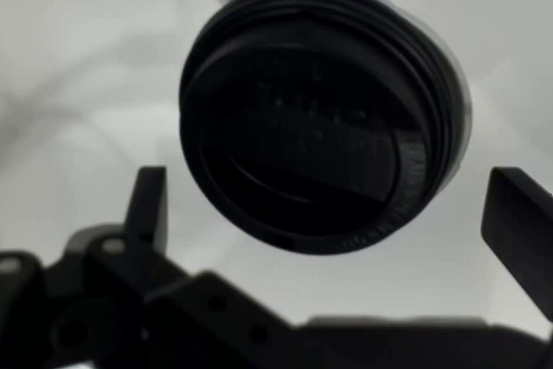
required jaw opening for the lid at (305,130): 7.5 cm
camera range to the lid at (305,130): 15.0 cm
